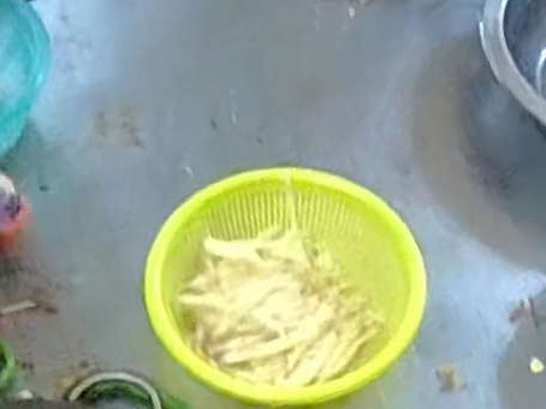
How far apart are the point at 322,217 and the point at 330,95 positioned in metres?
0.16

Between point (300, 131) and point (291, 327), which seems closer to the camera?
point (291, 327)

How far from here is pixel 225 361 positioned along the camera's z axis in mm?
637

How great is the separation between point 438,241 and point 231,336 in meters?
0.18

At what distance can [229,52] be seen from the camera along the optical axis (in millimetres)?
859

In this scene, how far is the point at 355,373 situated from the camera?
63.3 centimetres

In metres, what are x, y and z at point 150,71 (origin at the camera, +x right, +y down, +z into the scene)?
(-0.107, -0.115, 0.840)

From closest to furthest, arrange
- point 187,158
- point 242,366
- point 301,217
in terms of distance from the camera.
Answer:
point 242,366
point 301,217
point 187,158

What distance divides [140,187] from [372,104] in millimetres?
209

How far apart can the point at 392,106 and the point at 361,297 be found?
199mm

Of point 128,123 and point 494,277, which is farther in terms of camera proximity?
point 128,123

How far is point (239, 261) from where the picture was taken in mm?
677

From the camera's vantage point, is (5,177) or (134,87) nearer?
(5,177)

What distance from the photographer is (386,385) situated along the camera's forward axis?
640mm

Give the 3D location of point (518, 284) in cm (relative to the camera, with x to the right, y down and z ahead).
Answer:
(18.4, 6.0, 70.1)

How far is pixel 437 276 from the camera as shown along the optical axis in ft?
2.27

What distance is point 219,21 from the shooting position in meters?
0.89

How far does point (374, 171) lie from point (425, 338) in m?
0.15

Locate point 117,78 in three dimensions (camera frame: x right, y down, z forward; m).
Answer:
(-0.135, -0.108, 0.835)

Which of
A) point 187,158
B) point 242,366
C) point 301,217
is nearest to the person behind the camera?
point 242,366

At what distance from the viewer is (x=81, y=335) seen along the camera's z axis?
0.67 meters

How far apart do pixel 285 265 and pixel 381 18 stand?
0.29m

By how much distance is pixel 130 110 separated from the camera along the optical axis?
31.82 inches
